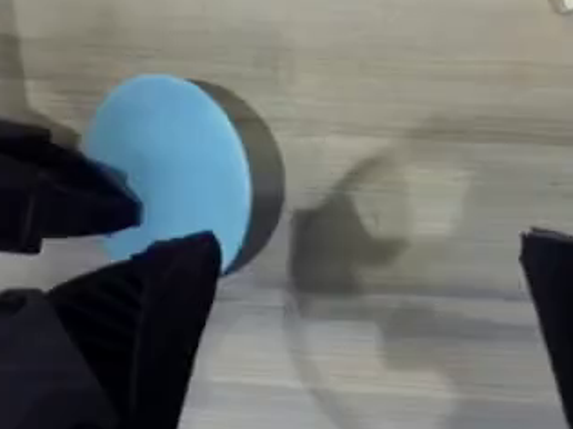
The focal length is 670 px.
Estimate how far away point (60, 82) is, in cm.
37.7
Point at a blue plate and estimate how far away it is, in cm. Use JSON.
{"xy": [168, 162], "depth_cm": 36.3}
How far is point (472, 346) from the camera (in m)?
0.376
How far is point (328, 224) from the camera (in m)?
0.376
